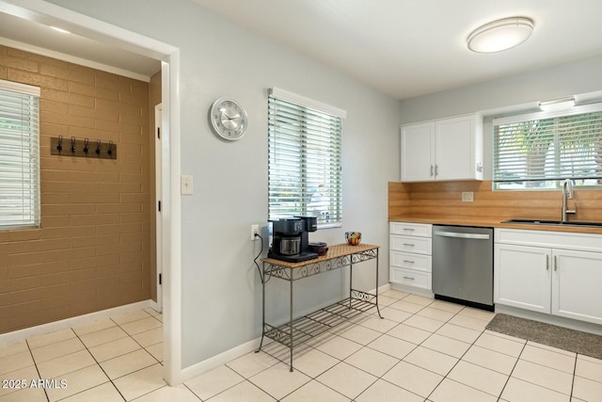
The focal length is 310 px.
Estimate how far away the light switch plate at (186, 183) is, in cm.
205.3
